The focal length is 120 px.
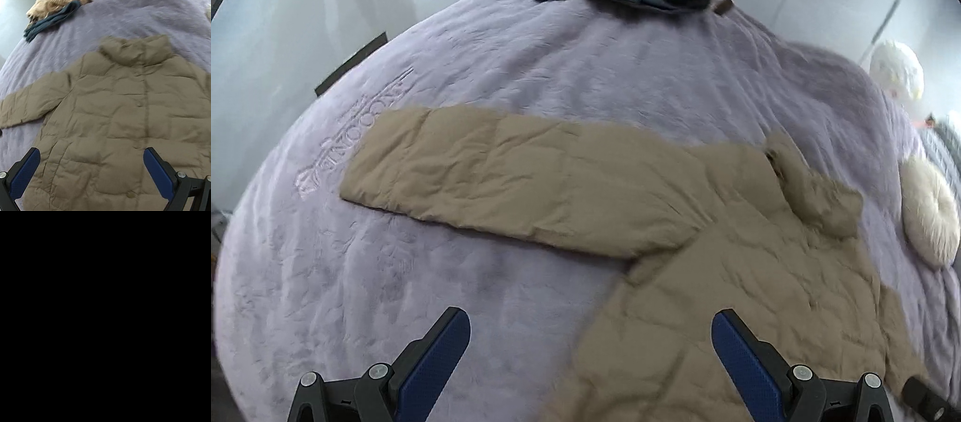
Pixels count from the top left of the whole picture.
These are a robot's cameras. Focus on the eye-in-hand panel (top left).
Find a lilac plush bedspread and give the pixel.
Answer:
(114, 18)

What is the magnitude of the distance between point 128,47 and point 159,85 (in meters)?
0.153

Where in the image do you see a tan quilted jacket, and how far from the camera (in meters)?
[124, 121], 0.293 meters

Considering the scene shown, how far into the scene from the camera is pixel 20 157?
0.326 metres

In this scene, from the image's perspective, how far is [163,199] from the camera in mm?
176

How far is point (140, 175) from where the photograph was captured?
21.6 centimetres

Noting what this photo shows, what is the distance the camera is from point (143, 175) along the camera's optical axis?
21.5cm

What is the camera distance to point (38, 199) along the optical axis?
218mm

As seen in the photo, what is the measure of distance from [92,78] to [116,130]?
0.599ft

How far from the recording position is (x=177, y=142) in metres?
0.236

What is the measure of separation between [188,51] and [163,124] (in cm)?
34.0

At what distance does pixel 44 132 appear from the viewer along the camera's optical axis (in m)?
0.324

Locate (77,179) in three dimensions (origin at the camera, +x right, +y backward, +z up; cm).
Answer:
(-5.9, -23.2, -16.2)

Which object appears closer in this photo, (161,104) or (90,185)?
(90,185)

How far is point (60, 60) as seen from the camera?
18.80 inches

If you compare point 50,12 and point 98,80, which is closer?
point 98,80

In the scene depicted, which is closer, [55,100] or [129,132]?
[129,132]

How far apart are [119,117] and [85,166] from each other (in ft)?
0.463

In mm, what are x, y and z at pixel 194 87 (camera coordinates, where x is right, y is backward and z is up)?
(261, -286, 56)
